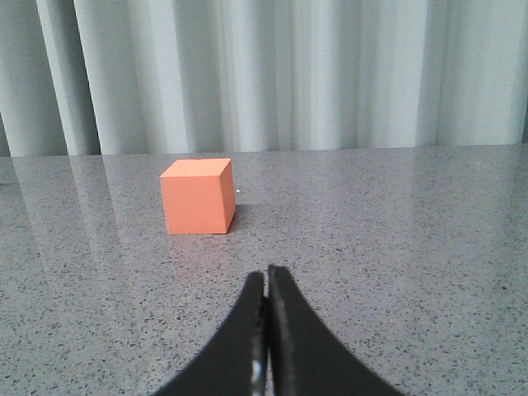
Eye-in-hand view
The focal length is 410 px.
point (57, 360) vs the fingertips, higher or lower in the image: Lower.
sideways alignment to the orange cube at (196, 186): 67 mm left.
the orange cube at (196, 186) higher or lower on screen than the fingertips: Higher.
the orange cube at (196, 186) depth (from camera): 391 mm.
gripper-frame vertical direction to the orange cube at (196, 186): Down.
